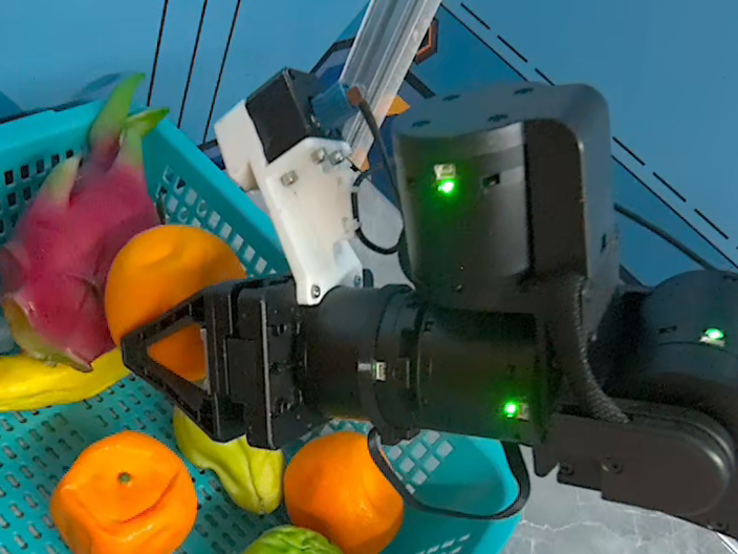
(1) Could you figure out which of point (566, 128) and point (321, 177) is farther away?
Solution: point (321, 177)
(2) Check if point (489, 547) is closer to camera than point (718, 191). Answer yes or no.
Solution: yes
(3) Which is the more faraway one, point (202, 219) or point (527, 389)?
Solution: point (202, 219)
(4) Range to point (123, 519), in millimetres?
Solution: 344
(5) In the actual world, point (202, 219) is how far from point (718, 191), in millimetres?
Solution: 417
